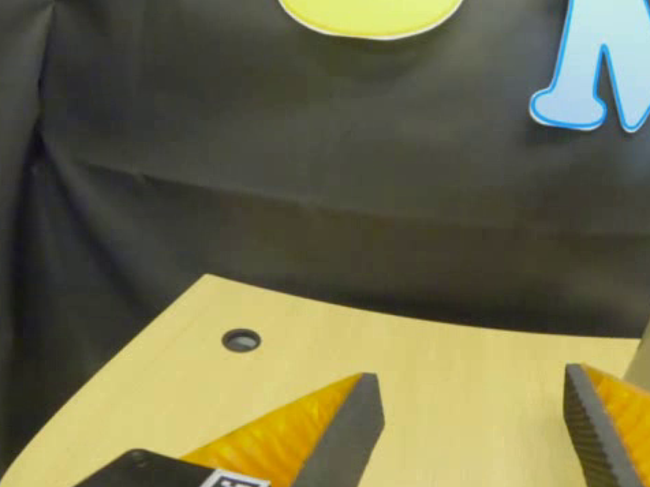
What distance is there between point [484, 240] and point [333, 288]?
(A) 277 millimetres
(B) 148 millimetres
Answer: A
What distance is there between point [525, 85] and point [529, 146]?
(A) 31 millimetres
(B) 202 millimetres
(C) 58 millimetres
(D) 108 millimetres
Answer: D
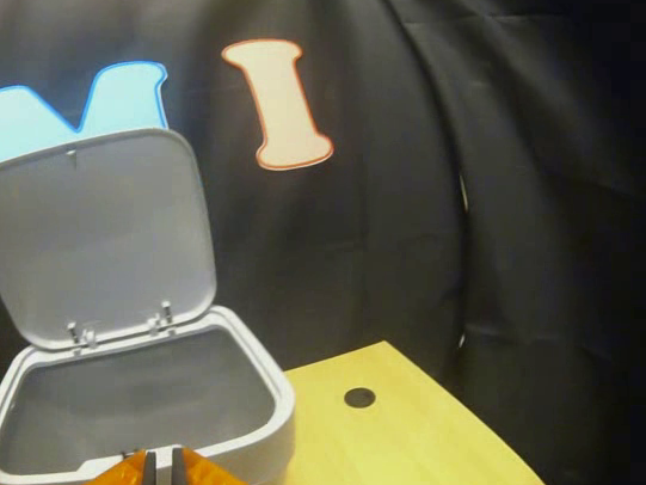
What distance is there between point [392, 100] and point [198, 357]?
(A) 6411 millimetres
(B) 724 millimetres
(C) 1498 millimetres
(D) 3099 millimetres
Answer: B
What distance is there between point [328, 152] and point [428, 127]?
(A) 300 millimetres
(B) 625 millimetres
(C) 144 millimetres
Answer: A
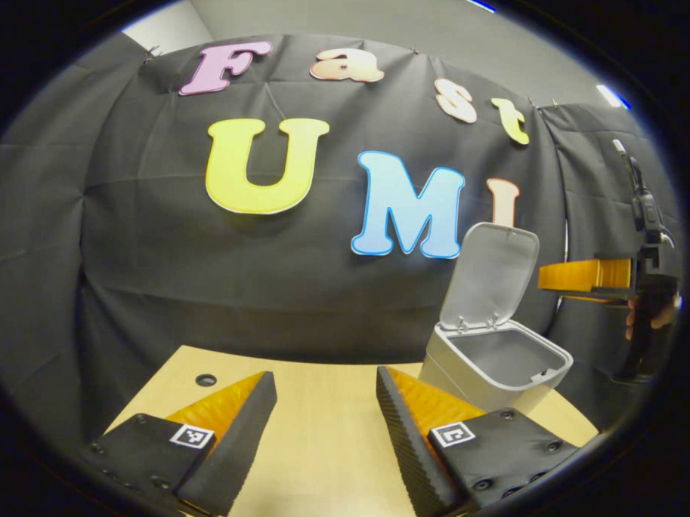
What distance is there between point [191, 330] and point [402, 172]?
(A) 862 millimetres
(B) 2324 millimetres
(C) 1415 millimetres
(D) 525 millimetres
Answer: A
What distance is there between point [425, 423] and point [324, 287]?
(A) 618 millimetres
(B) 1280 millimetres
Answer: A
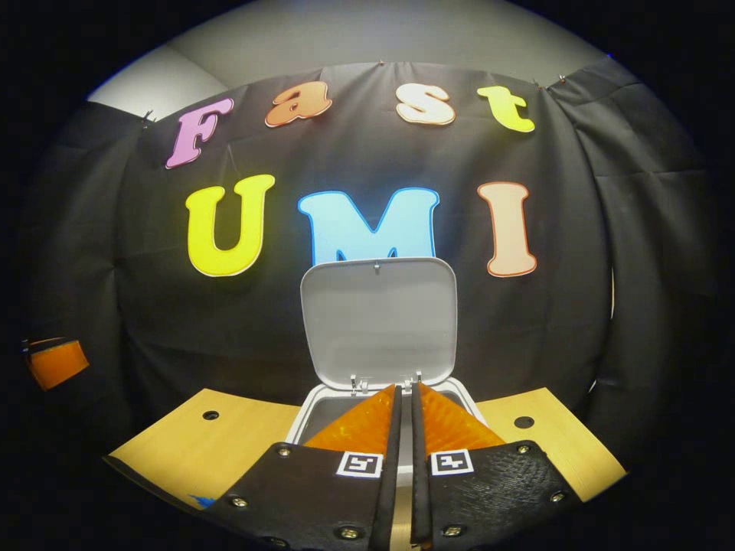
What distance is there between point [522, 406] and point [514, 139]?
(A) 911 millimetres
(B) 1913 millimetres
Answer: A
What distance is there between point [540, 367] and point [234, 293]?
(A) 470 millimetres
(B) 662 millimetres
(C) 931 millimetres
Answer: C
